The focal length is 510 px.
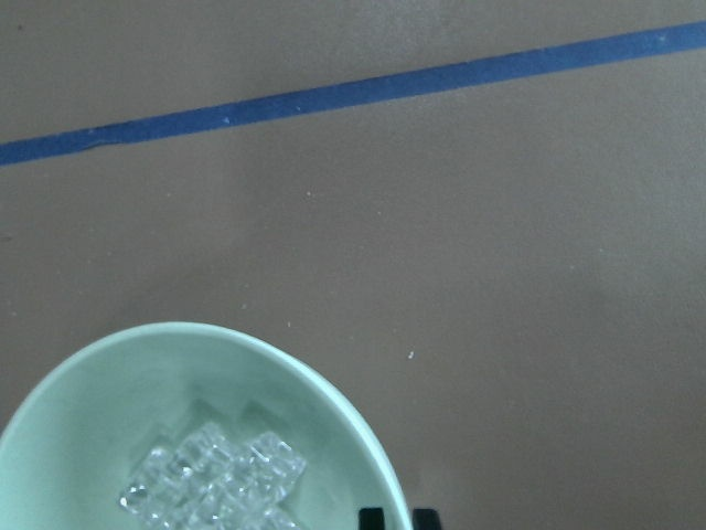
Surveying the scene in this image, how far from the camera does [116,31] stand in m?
0.222

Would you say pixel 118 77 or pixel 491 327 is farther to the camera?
pixel 118 77

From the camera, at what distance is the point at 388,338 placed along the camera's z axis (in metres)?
0.191

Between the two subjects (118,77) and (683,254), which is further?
(118,77)

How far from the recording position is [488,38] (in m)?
0.198

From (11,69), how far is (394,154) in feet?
0.582

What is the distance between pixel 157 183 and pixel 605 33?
0.185 m

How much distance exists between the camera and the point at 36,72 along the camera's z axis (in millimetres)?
226

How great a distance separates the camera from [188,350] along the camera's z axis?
183 mm

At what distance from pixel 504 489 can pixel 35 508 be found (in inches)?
6.44

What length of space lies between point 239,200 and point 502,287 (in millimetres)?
108

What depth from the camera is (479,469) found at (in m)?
0.182

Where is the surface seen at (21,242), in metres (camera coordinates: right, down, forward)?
(-0.143, -0.009, 0.218)

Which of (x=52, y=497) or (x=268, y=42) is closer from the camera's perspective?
(x=52, y=497)

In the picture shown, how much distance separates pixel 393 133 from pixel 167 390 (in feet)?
0.420

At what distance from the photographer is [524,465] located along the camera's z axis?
0.180 metres

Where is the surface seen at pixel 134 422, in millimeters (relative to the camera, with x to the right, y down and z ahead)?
(-79, 57, 184)

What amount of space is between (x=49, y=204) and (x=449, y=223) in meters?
0.169

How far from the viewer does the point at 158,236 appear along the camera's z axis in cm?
20.9

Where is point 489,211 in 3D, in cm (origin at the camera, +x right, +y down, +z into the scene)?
(5.1, -1.9, 19.1)

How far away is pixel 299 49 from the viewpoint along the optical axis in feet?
0.684
